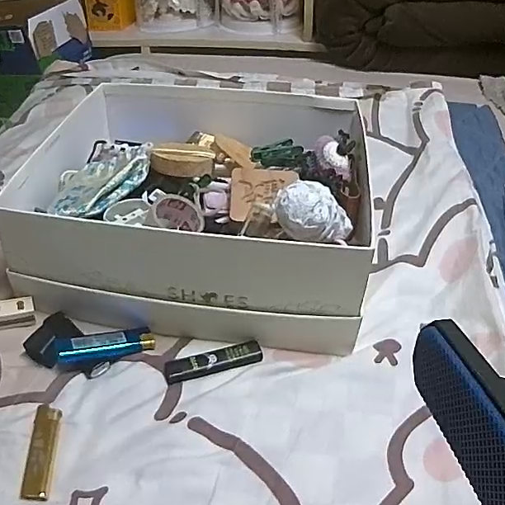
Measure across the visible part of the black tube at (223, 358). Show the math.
Actual size ≈ 8.1 cm
Edges: (163, 374), (262, 349)
Size in the image = sqrt((262 - 163)^2 + (374 - 349)^2) = 102 px
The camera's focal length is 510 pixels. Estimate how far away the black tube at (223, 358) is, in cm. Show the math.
Depth = focal length * actual size / size in the image = 510 * 8.1 / 102 = 40.5 cm
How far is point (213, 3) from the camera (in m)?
1.074
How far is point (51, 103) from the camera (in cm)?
80.5
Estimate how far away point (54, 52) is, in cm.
92.2
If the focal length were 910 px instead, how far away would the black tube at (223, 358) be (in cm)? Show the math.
Depth = focal length * actual size / size in the image = 910 * 8.1 / 102 = 72.3 cm
